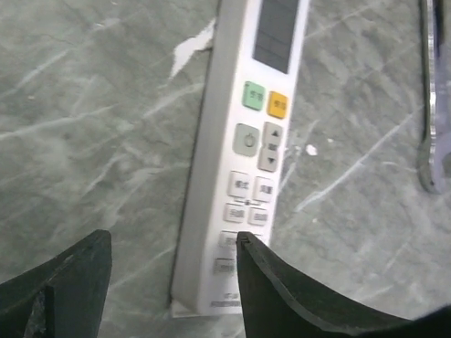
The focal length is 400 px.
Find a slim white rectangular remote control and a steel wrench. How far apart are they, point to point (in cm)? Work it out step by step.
Slim white rectangular remote control: pixel (264, 2), depth ≈ 15.9 cm
Steel wrench: pixel (442, 151), depth ≈ 26.4 cm
Gap in the image plane ≈ 15.0 cm
Depth gap = 26.4 − 15.9 = 10.5 cm
Total distance = √(gap in the image plane² + depth gap²) = √(15.0² + 10.5²) = 18.3 cm
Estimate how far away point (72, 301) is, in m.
0.10
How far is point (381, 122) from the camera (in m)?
0.24
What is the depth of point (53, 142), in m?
0.14
